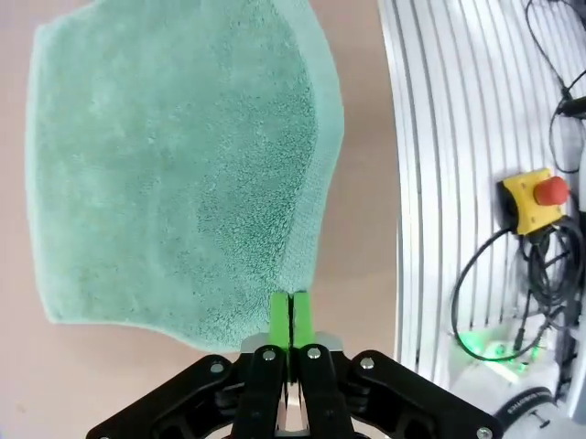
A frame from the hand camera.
lens-to-pixel (x=263, y=240) distance: 27 cm.
estimated depth of pixel (x=411, y=304): 43 cm.
3D dist pixel (x=543, y=424) to pixel (x=248, y=102): 48 cm.
line length pixel (x=411, y=304) to pixel (x=496, y=387): 18 cm.
camera-nearest of pixel (x=496, y=387) and pixel (x=543, y=424): Pixel (x=543, y=424).
